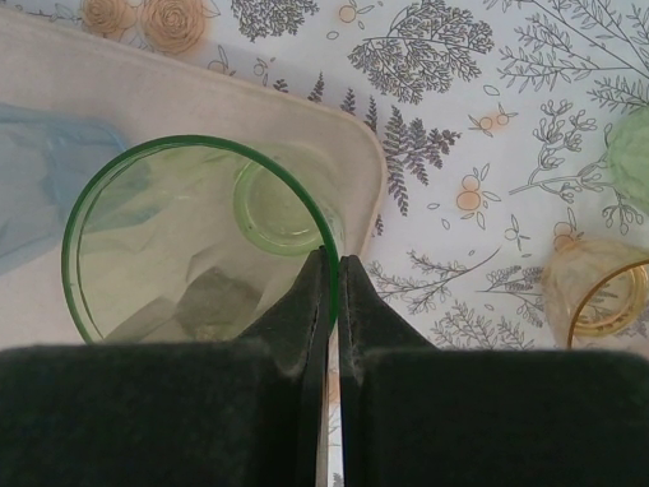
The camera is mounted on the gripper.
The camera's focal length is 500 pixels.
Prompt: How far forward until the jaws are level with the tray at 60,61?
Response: 16.5cm forward.

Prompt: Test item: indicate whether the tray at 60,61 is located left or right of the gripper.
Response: Left, no doubt.

